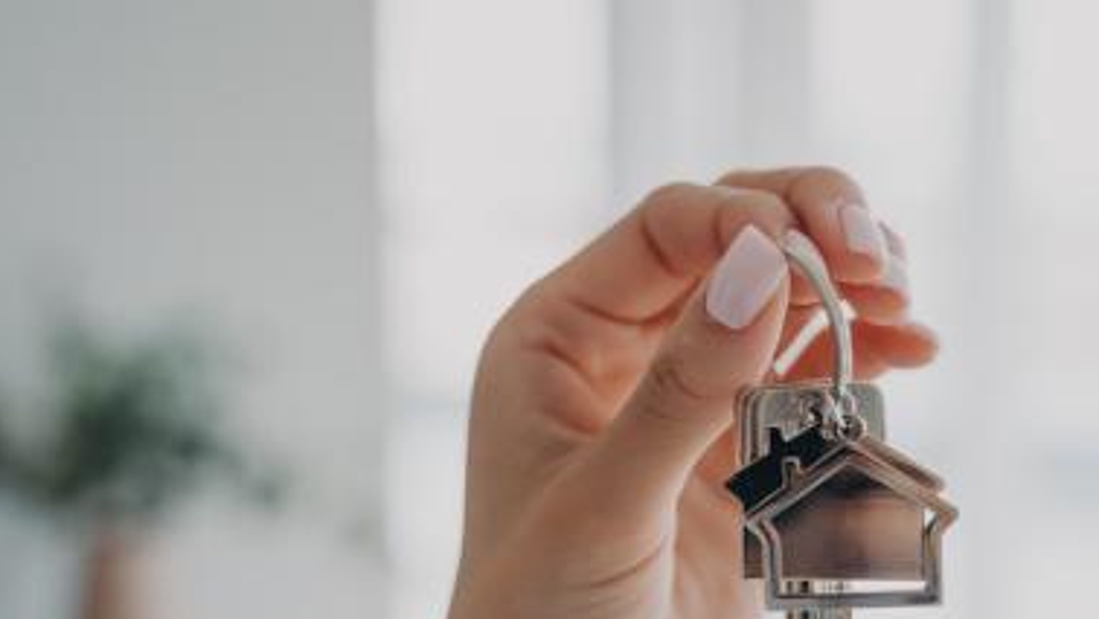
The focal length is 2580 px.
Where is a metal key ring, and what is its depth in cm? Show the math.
Position in the image: (835, 321)
Endpoints: (798, 231), (859, 431)
Apparent size = √((859 − 798)² + (431 − 231)²) = 209 px
Actual size ≈ 3.6 cm
Depth = focal length × actual size ÷ apparent size = 2580 × 3.6 ÷ 209 = 44.4 cm
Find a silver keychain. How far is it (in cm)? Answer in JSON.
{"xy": [832, 510], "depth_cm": 42.2}
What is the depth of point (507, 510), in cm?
53.3
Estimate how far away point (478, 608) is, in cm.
52.8
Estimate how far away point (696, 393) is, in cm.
45.1
